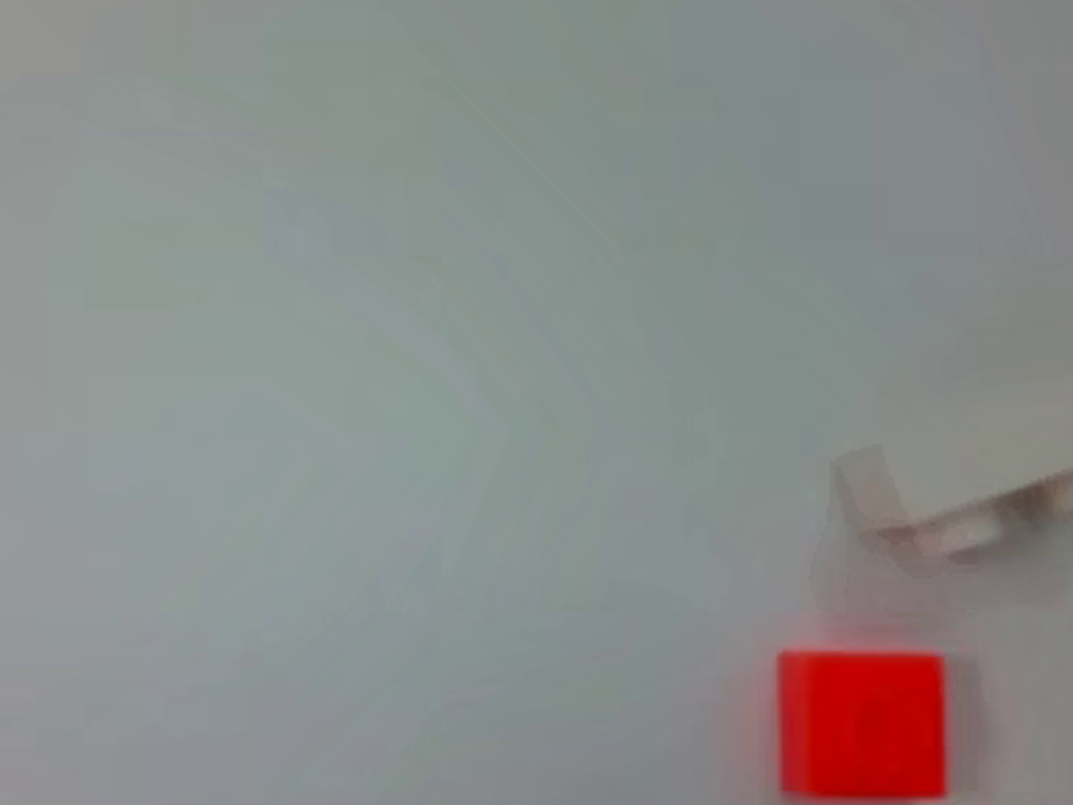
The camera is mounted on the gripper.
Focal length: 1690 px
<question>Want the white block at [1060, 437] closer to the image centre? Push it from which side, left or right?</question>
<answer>right</answer>
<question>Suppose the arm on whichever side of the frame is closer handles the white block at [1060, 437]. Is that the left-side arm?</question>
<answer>no</answer>
